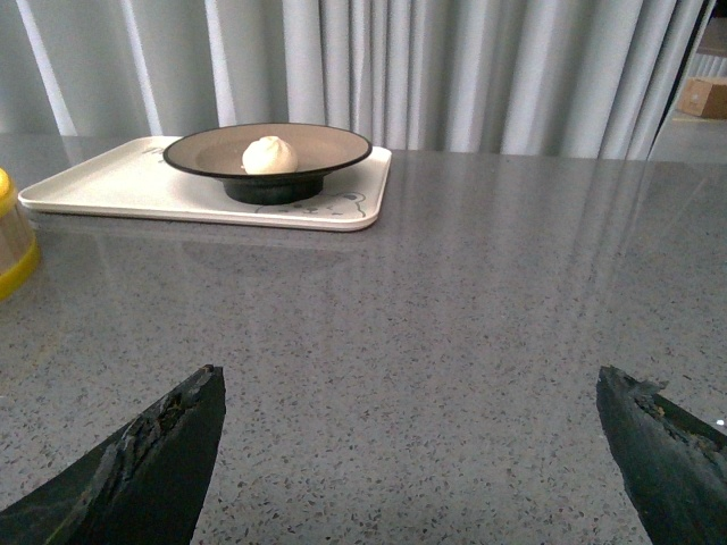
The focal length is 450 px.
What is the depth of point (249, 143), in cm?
57.9
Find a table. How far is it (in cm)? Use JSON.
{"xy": [477, 307], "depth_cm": 32.7}
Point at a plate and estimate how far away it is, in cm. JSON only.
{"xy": [331, 148], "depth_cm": 55.7}
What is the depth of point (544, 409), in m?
0.242
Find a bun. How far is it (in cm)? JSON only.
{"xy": [269, 154], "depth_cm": 46.6}
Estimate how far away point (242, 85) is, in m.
0.674
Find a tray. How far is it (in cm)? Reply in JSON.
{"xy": [125, 181], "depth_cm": 55.1}
